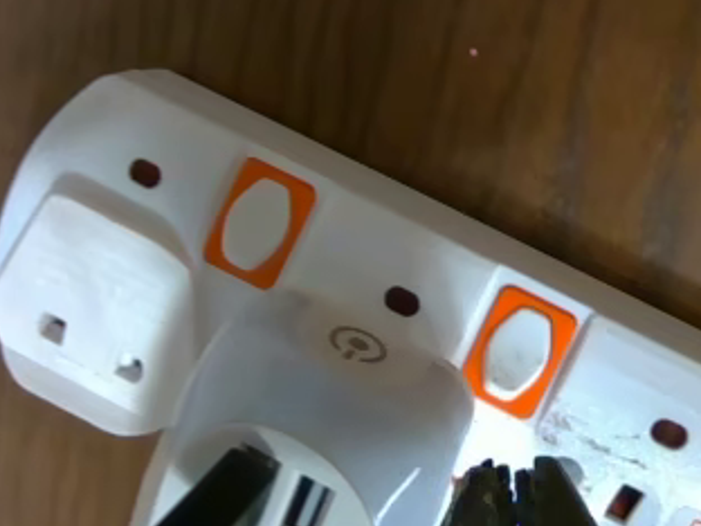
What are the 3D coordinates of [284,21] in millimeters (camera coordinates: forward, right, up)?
(156, -13, 50)

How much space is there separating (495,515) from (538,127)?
0.087m

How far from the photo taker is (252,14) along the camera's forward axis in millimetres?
158

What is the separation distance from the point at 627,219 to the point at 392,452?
68 mm

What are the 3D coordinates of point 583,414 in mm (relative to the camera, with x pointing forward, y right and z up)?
(131, 43, -28)

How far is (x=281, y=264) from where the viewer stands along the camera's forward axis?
0.476 ft

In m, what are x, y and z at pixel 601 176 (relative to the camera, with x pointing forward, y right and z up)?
(0.140, 0.050, 0.017)

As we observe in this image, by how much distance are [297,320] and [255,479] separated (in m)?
0.026

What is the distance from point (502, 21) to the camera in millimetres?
139

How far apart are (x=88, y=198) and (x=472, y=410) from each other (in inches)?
3.35

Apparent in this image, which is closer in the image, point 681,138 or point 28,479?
point 681,138

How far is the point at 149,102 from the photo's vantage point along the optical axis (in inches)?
5.97

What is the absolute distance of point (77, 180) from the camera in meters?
0.155

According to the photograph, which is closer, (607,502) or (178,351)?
(607,502)

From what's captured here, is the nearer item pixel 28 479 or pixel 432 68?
pixel 432 68

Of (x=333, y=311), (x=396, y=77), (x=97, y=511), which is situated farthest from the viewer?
(x=97, y=511)

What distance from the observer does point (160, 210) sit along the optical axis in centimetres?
15.1

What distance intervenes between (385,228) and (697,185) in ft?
0.202

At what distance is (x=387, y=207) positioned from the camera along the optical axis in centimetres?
14.1

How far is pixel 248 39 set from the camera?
160 mm

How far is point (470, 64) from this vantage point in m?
0.143

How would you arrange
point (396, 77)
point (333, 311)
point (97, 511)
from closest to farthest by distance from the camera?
point (333, 311) < point (396, 77) < point (97, 511)

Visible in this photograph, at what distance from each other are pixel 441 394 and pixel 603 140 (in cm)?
6.1
